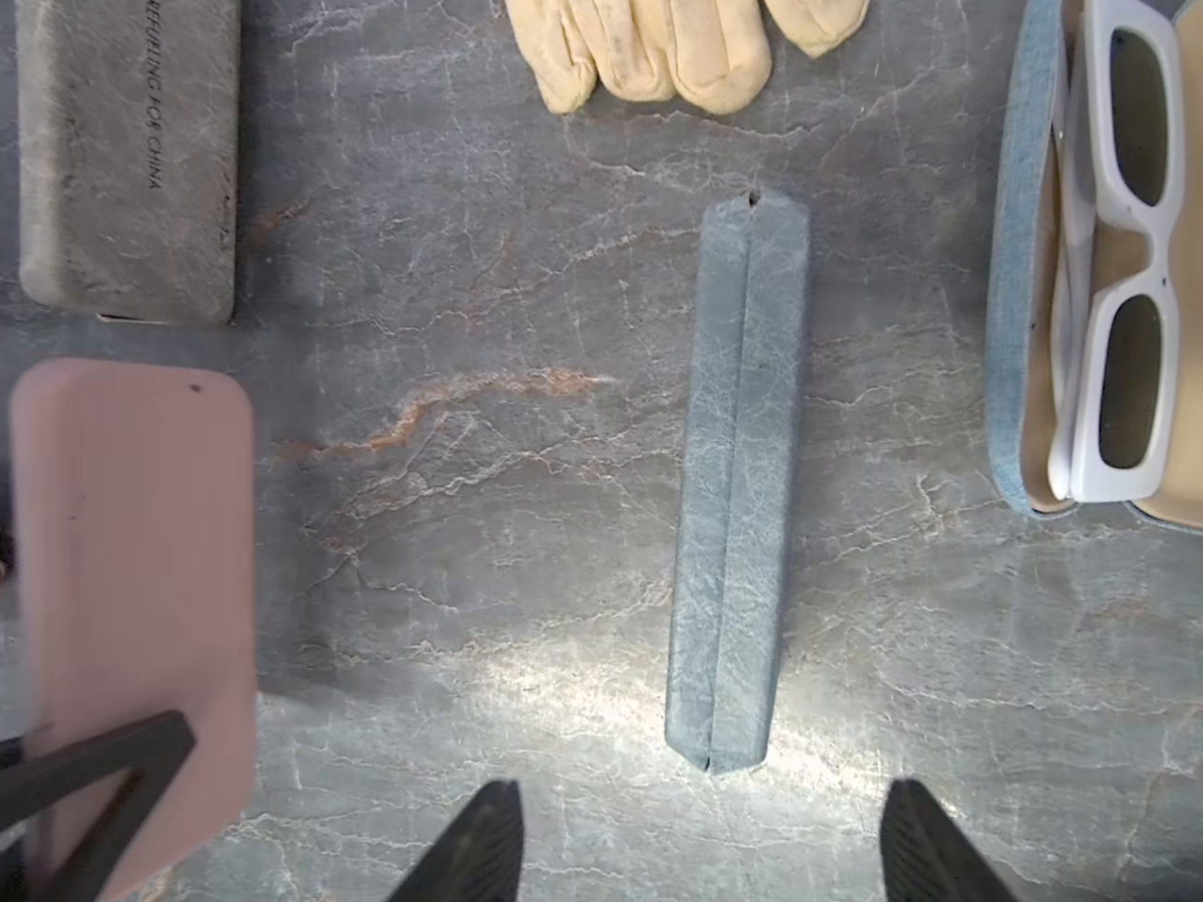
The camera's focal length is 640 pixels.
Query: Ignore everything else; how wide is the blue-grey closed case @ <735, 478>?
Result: around 3.3 cm
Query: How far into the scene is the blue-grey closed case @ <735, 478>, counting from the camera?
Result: around 18.9 cm
